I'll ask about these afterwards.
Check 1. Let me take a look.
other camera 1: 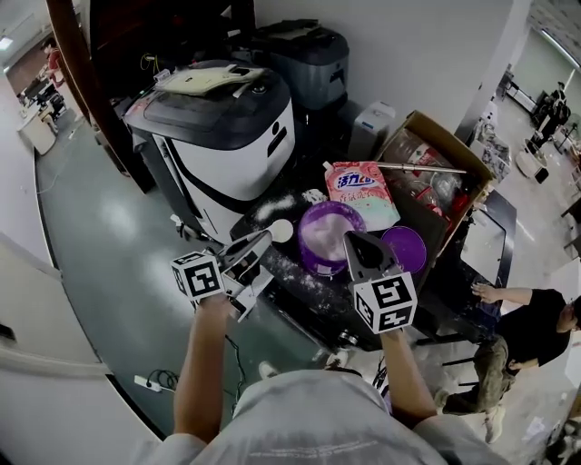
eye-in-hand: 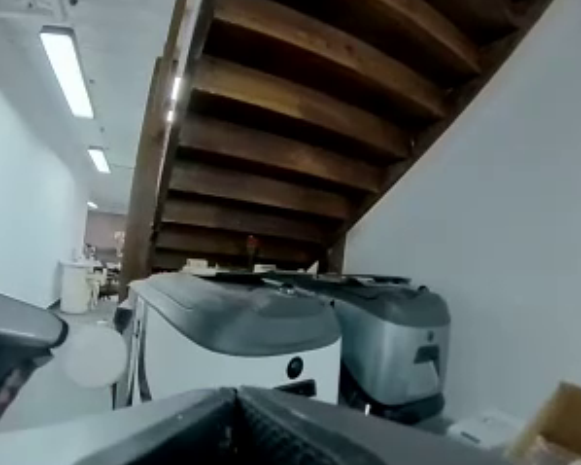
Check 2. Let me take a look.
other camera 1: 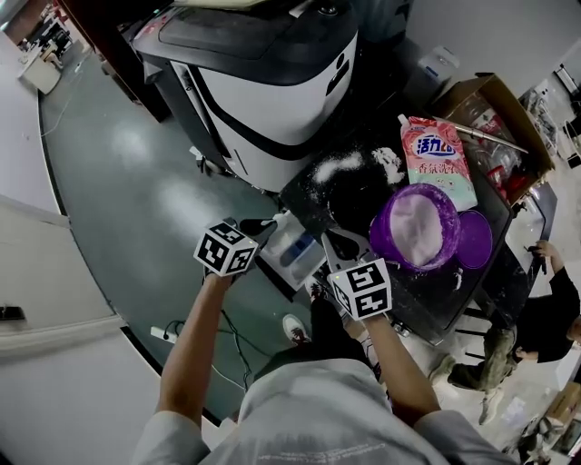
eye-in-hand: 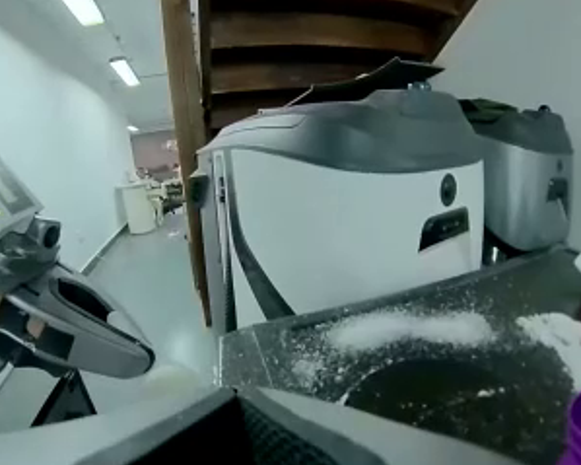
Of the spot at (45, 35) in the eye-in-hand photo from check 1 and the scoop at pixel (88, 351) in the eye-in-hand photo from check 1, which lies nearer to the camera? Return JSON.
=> {"answer": "scoop at pixel (88, 351) in the eye-in-hand photo from check 1"}
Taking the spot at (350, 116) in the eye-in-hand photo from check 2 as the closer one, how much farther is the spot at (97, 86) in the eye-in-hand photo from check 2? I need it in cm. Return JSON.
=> {"answer_cm": 291}
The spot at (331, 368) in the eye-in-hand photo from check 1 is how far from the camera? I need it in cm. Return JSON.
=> {"answer_cm": 74}
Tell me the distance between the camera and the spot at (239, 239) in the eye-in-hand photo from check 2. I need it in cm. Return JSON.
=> {"answer_cm": 59}
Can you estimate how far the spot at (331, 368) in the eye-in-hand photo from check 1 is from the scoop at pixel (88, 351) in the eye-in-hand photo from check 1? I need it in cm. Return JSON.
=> {"answer_cm": 69}
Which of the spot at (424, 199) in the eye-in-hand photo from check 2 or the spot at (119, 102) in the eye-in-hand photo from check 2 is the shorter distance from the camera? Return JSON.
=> {"answer": "spot at (424, 199) in the eye-in-hand photo from check 2"}
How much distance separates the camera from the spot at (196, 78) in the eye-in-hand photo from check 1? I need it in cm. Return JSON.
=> {"answer_cm": 100}
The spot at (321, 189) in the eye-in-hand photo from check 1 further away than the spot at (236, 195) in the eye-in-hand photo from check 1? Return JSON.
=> {"answer": true}
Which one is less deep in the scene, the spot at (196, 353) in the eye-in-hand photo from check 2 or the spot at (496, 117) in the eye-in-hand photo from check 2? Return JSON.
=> {"answer": "spot at (496, 117) in the eye-in-hand photo from check 2"}
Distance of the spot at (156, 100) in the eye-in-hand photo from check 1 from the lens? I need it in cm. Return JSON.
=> {"answer_cm": 143}
